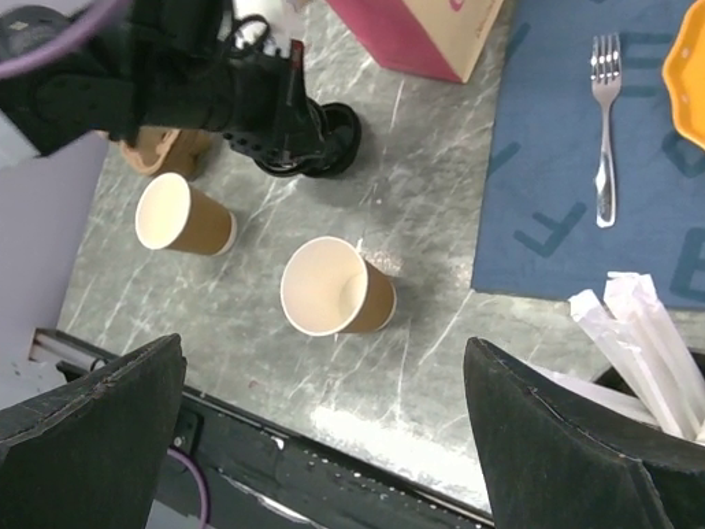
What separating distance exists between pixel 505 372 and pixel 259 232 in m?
0.554

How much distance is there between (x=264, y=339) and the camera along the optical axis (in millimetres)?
607

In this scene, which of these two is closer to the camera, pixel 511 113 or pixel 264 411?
pixel 511 113

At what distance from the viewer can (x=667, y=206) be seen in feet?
1.404

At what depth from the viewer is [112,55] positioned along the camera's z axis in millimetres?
337

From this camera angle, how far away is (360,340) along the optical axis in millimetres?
544

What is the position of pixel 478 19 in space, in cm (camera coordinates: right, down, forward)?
(12.0, -23.3, 52.3)

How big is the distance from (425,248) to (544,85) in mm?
183

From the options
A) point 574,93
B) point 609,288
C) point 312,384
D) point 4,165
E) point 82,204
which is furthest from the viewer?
point 82,204

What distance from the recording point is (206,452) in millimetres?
611

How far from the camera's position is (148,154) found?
709 millimetres

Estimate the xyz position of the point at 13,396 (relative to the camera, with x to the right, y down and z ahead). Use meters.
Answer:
(-0.308, 0.120, 0.473)

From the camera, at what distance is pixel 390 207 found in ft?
1.838

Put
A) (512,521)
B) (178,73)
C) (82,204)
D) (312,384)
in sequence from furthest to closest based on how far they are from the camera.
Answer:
(82,204), (312,384), (178,73), (512,521)

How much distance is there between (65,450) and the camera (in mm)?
84

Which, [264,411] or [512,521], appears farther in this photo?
[264,411]

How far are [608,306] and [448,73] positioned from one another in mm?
356

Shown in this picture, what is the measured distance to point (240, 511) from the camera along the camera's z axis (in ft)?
1.858

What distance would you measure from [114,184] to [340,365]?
0.499 m

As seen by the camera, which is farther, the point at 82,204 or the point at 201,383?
the point at 82,204

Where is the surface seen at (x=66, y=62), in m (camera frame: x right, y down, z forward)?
(-0.171, -0.121, 0.320)

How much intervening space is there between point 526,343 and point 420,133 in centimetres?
23.9

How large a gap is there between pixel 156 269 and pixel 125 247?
83 millimetres
